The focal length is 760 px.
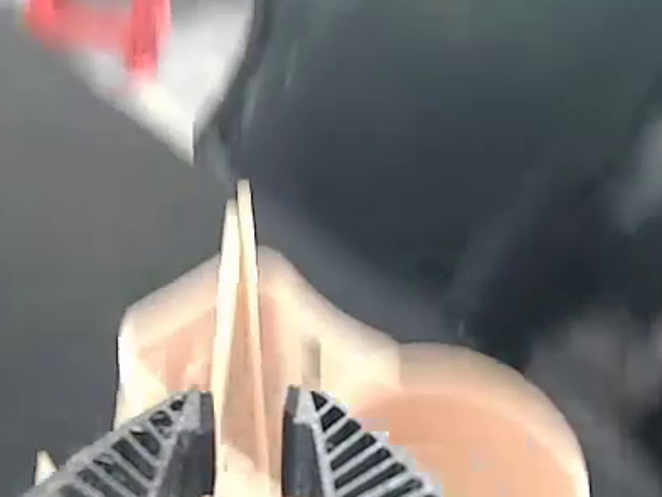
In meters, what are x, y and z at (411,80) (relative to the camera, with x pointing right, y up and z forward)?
(0.075, 0.157, 0.729)

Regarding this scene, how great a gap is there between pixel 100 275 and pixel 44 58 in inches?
8.05

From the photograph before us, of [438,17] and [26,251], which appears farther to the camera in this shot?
[438,17]

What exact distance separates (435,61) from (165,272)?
1.227 ft

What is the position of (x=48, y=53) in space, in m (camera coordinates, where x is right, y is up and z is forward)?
(-0.206, 0.142, 0.548)

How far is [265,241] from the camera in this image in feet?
1.698

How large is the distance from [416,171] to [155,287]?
40.0 cm

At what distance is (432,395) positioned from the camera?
264 millimetres

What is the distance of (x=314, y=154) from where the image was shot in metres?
0.813

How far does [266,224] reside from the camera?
528 millimetres

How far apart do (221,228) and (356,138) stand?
33.2cm

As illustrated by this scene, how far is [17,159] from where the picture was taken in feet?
1.552

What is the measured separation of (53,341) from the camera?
393 millimetres

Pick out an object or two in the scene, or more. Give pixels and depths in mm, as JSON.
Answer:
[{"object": "brown paper cup", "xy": [484, 460], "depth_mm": 261}, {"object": "basket", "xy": [160, 342], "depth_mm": 256}]

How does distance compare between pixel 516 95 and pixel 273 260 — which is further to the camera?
pixel 516 95

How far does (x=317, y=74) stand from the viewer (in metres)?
0.774

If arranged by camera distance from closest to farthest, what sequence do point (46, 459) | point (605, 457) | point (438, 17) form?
point (46, 459), point (605, 457), point (438, 17)

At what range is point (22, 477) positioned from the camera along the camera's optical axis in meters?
0.344
